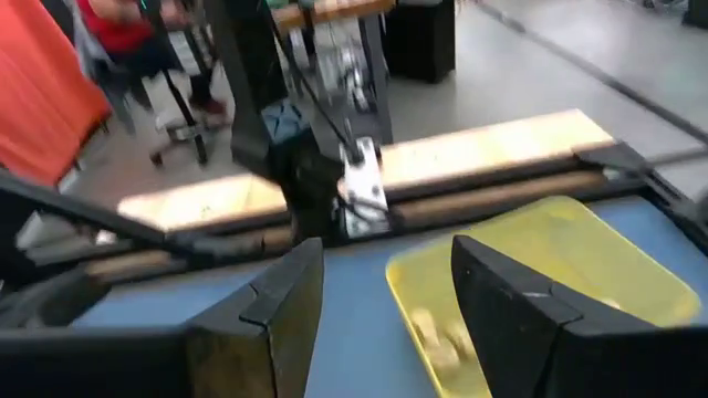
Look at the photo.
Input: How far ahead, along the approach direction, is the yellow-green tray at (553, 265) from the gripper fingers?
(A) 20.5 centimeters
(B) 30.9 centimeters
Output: A
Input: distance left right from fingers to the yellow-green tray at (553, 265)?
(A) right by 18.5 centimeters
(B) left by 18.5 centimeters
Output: A
